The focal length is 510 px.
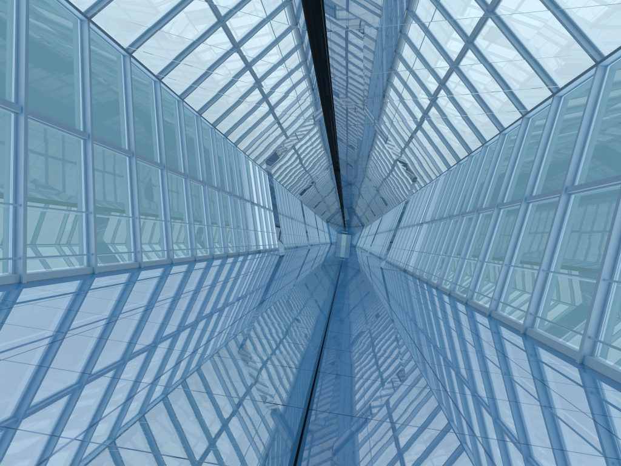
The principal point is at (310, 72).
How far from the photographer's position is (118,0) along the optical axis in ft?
26.8

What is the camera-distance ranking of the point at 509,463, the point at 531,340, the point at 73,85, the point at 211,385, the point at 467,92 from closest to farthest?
the point at 509,463 → the point at 211,385 → the point at 531,340 → the point at 467,92 → the point at 73,85

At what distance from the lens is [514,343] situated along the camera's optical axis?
22.1 feet

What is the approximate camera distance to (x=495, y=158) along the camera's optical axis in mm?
14466

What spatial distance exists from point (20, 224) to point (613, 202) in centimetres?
3151

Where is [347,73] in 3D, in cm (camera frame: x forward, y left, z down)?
(842, -60, 0)

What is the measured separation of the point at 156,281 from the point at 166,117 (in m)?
26.4

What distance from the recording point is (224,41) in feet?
27.6

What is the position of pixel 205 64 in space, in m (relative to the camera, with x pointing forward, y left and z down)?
(10.39, 2.13, -0.17)

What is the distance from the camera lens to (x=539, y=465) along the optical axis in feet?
8.94

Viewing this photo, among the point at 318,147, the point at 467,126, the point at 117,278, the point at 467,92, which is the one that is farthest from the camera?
the point at 318,147

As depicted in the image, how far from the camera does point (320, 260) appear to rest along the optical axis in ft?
79.8

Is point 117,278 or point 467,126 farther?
point 467,126

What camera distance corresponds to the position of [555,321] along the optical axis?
2417 centimetres

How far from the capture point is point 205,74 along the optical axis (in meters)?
11.2

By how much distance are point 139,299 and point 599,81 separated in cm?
802

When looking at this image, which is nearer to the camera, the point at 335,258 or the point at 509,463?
the point at 509,463

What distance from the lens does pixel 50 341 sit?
155 inches

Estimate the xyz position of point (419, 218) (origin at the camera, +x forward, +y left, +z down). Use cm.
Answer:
(2409, -511, 684)

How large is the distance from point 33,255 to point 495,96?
3330cm

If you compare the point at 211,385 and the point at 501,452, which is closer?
the point at 501,452

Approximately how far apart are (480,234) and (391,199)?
13594 mm

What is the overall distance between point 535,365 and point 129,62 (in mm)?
9665
